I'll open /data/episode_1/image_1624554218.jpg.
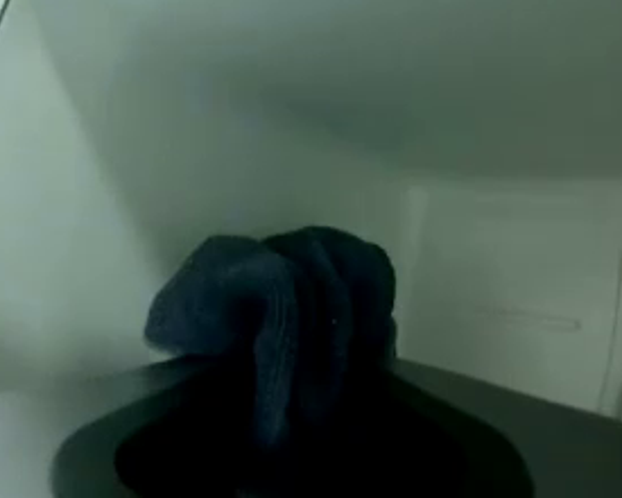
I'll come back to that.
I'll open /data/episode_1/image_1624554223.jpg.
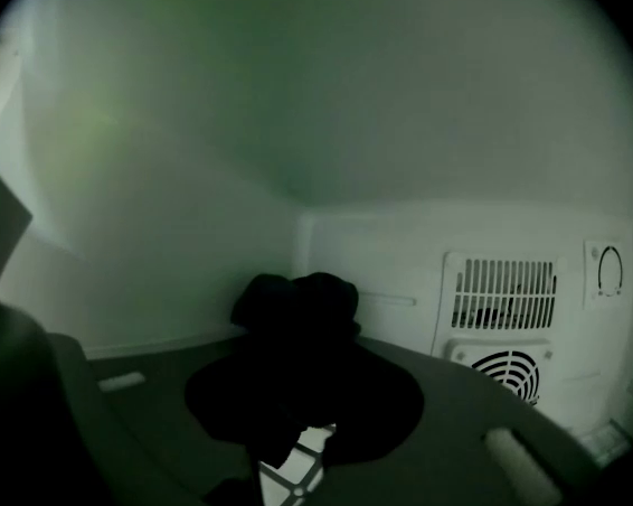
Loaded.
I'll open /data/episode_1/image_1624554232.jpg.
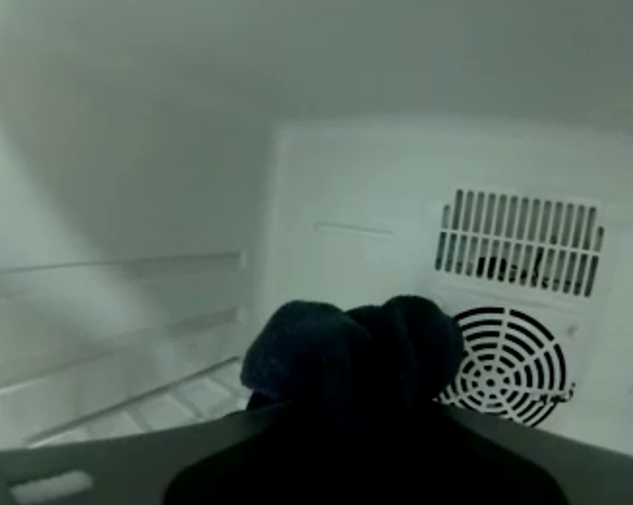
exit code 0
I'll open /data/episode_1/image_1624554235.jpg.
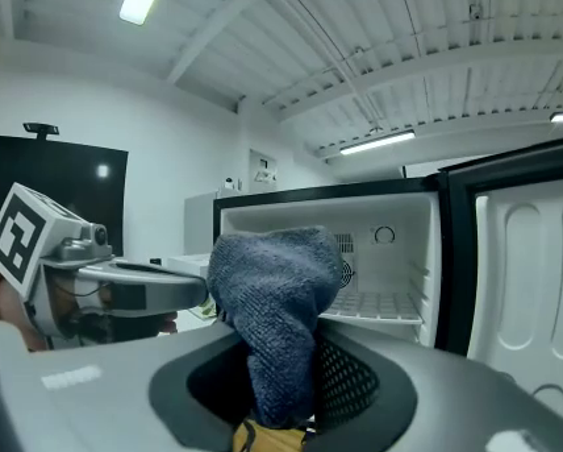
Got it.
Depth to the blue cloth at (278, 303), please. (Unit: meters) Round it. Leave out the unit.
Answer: 0.08
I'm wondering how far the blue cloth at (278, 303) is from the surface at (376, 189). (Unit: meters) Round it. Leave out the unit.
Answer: 0.24
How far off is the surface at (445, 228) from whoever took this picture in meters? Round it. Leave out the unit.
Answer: 0.18
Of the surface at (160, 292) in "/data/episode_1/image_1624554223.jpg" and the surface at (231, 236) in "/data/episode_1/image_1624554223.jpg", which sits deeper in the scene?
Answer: surface at (231, 236) in "/data/episode_1/image_1624554223.jpg"
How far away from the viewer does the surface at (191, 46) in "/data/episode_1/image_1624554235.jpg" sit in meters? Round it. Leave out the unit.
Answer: 1.31
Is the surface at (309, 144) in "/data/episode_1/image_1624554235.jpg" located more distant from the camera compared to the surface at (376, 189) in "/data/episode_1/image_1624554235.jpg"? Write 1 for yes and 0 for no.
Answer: 1
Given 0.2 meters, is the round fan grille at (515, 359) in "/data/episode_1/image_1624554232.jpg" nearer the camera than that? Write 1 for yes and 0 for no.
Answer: 1
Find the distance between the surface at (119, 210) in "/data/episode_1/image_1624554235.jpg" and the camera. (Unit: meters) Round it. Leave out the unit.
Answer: 1.12
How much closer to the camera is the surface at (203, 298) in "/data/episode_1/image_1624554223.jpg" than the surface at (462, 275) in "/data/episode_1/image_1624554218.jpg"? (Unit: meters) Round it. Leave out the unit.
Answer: 0.10
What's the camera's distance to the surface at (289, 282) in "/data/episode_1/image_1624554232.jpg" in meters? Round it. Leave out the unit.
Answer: 0.21
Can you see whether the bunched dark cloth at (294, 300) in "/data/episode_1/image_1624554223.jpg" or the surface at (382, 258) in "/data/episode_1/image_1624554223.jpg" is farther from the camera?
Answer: surface at (382, 258) in "/data/episode_1/image_1624554223.jpg"
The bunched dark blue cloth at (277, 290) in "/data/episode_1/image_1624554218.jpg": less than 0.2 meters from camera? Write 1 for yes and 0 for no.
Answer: 1
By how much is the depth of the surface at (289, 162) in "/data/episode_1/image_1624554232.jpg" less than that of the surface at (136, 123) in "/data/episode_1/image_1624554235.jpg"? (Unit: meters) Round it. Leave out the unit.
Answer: 1.28
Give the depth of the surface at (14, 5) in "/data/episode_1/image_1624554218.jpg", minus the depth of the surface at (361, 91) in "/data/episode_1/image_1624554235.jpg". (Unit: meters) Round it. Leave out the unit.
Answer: -1.83
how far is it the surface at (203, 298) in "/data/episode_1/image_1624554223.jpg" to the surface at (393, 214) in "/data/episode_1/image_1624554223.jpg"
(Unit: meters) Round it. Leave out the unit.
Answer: 0.14
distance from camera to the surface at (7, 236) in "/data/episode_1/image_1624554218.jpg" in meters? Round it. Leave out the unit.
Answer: 0.07
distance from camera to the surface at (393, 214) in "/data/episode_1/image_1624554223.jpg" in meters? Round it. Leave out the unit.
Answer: 0.12
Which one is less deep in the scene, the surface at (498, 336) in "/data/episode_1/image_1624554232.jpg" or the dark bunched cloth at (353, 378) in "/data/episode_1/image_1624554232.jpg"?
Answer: dark bunched cloth at (353, 378) in "/data/episode_1/image_1624554232.jpg"
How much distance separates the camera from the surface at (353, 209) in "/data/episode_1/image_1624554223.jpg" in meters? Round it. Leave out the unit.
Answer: 0.13
